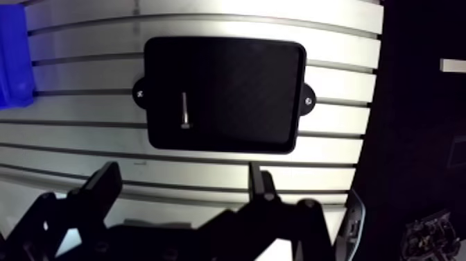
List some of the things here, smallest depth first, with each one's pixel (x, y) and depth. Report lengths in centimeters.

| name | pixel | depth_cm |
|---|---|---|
| blue plastic bin | [16, 79] | 29.1 |
| black plastic tray | [200, 94] | 34.0 |
| silver metal bolt | [185, 125] | 34.3 |

